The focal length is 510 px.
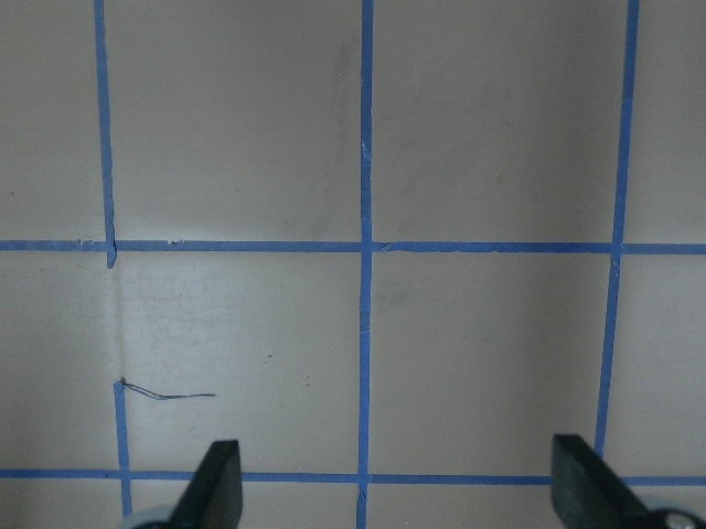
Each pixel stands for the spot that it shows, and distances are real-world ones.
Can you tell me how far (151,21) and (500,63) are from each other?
319 millimetres

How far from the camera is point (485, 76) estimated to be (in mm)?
468

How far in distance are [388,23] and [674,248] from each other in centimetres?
34.2

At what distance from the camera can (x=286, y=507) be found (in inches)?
21.02

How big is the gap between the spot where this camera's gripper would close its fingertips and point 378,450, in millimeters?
386

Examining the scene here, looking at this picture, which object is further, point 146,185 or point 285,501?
point 285,501

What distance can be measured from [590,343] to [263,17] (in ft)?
1.435

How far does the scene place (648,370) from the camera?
0.507 metres

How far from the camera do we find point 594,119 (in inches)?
18.60

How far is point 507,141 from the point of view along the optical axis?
0.476 m

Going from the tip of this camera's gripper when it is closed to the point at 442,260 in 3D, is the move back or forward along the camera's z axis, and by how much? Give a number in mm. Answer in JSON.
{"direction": "forward", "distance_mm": 333}

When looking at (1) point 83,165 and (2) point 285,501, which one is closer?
(1) point 83,165

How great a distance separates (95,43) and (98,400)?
345 mm

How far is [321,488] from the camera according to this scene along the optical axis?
0.530m

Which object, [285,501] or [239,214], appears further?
[285,501]

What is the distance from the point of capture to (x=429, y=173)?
0.482m

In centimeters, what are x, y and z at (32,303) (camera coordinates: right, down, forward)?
(-31.8, 3.9, 50.5)

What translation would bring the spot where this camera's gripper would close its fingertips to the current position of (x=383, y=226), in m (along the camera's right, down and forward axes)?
(0.015, -0.094, 0.329)

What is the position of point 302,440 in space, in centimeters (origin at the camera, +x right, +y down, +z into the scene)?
(-5.3, 17.9, 52.3)

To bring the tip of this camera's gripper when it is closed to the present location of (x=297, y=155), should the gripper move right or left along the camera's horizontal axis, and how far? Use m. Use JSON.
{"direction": "left", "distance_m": 0.066}

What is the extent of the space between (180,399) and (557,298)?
387 millimetres

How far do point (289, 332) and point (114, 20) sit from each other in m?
0.331

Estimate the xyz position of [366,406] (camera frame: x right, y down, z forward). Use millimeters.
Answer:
(12, 143, 516)

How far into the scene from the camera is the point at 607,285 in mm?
495

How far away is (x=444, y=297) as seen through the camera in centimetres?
49.9
